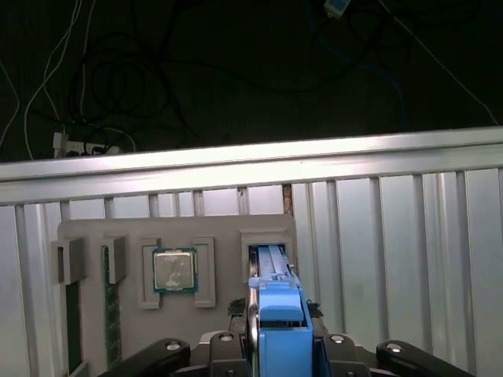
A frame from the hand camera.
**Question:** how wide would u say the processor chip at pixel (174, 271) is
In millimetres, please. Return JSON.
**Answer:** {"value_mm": 35}

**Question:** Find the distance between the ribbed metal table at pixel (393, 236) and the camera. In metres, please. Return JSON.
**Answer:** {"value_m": 0.279}

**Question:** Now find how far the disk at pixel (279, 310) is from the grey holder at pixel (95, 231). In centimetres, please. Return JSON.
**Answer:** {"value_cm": 20.1}

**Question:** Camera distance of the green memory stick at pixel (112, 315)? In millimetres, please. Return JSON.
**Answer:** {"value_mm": 256}

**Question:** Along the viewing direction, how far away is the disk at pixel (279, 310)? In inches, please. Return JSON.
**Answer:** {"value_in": 5.0}

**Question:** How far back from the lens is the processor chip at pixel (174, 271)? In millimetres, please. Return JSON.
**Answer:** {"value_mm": 256}

